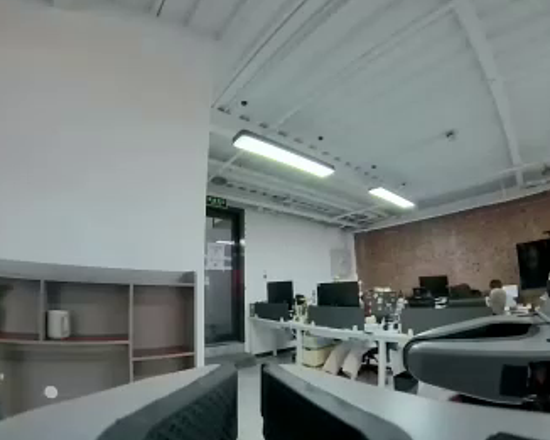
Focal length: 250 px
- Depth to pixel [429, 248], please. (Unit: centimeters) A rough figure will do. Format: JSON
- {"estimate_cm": 466}
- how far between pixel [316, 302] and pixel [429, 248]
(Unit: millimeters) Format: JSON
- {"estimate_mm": 2869}
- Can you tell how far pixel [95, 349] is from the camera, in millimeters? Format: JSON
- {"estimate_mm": 755}
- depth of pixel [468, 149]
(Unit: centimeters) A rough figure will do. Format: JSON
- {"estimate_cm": 291}
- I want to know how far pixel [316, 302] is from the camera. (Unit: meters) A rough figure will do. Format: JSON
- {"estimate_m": 3.34}
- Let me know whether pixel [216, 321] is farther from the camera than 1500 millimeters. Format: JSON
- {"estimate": true}
